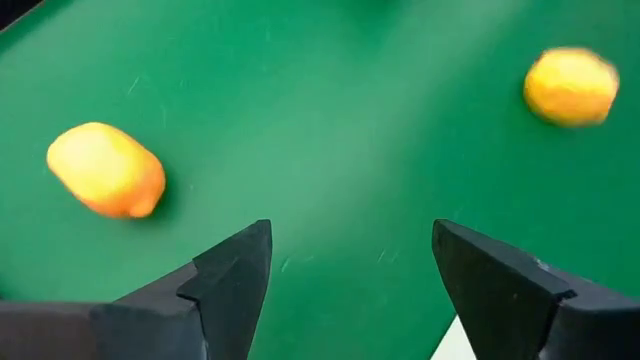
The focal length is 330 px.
Before the grasp: does the yellow lemon @ x=110, y=171 fit within a 0.091 m grip aperture?
A. Yes
B. No

A

How long do you think the yellow lemon @ x=110, y=171 is?
A. 0.037 m
B. 0.071 m
C. 0.133 m
D. 0.020 m

B

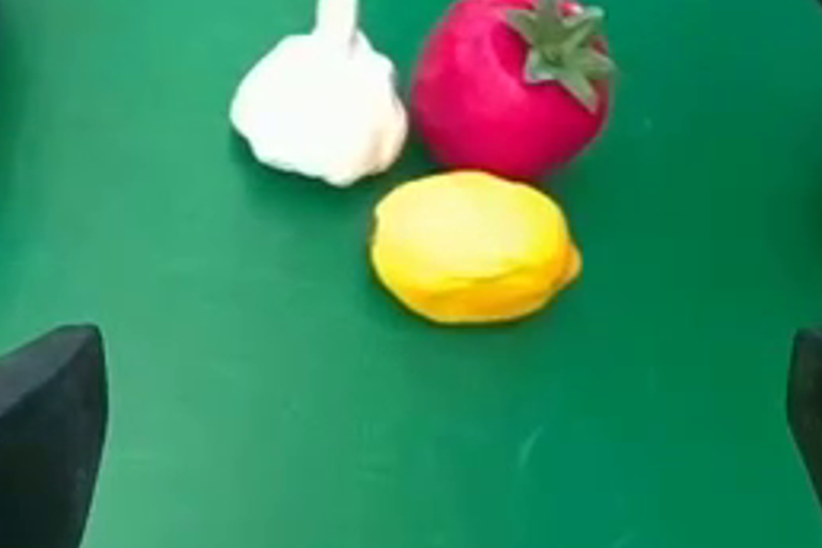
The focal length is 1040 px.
Before the grasp: does the garlic bulb @ x=323, y=122 fit within a 0.13 m grip aperture?
A. Yes
B. No

A

